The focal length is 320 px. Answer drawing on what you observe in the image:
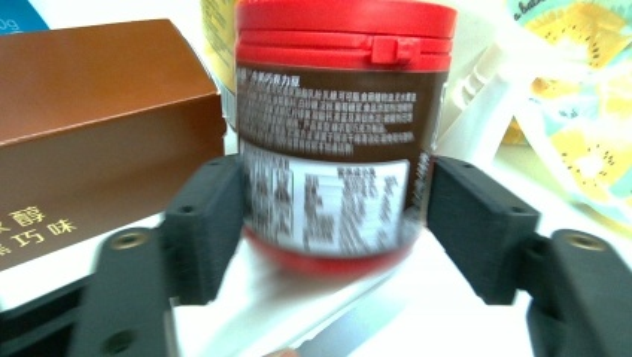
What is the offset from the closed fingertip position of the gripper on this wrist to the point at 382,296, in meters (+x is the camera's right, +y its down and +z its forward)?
(0.016, 0.045, 0.016)

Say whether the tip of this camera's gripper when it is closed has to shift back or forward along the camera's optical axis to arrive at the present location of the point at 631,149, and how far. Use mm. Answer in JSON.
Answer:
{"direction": "forward", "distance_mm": 42}

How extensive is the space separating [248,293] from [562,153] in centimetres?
16.0

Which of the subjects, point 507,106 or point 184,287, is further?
point 507,106

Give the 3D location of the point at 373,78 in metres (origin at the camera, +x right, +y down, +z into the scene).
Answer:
(0.012, -0.021, 0.068)

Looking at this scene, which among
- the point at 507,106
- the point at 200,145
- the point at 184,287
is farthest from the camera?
the point at 200,145

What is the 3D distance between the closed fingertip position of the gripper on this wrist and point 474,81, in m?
0.062

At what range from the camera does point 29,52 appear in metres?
0.098

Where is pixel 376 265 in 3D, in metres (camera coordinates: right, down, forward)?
(0.018, 0.025, 0.095)

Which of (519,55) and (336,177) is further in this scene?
(519,55)

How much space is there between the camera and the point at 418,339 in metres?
0.120

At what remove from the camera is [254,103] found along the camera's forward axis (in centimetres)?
7.8

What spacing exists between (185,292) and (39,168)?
0.057m

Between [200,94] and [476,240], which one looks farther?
[200,94]

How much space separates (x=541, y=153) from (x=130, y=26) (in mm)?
189

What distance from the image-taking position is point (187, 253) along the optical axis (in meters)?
0.067

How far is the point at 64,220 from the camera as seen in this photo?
10.6 cm

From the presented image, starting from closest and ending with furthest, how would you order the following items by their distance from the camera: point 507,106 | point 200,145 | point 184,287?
point 184,287 → point 507,106 → point 200,145

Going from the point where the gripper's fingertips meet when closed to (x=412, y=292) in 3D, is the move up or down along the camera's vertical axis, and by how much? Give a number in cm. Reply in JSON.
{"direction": "down", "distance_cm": 4.4}

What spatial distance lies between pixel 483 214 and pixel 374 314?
2.65 inches

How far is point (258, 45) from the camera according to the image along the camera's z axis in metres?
0.073

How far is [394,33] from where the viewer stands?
66 millimetres

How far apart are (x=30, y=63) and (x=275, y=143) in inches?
3.21

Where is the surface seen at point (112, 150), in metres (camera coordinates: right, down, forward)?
(-0.061, -0.008, 0.096)

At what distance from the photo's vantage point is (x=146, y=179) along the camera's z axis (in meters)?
0.113

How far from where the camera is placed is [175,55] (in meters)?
0.109

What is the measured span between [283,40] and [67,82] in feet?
0.230
